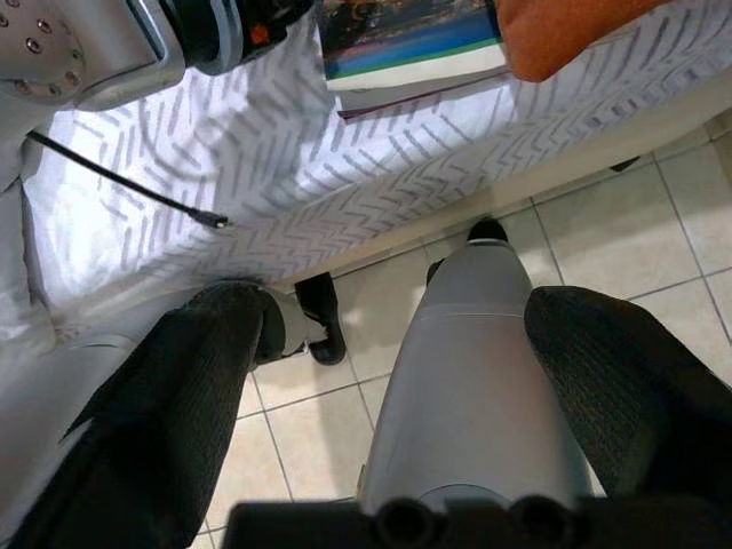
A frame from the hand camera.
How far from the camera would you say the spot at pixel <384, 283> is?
Maybe 30.9 inches.

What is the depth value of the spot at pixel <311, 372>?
Depth: 32.4 inches.

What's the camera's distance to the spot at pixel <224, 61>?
Approximately 9.9 inches.

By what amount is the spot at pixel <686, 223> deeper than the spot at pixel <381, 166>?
About 12.9 inches further away.

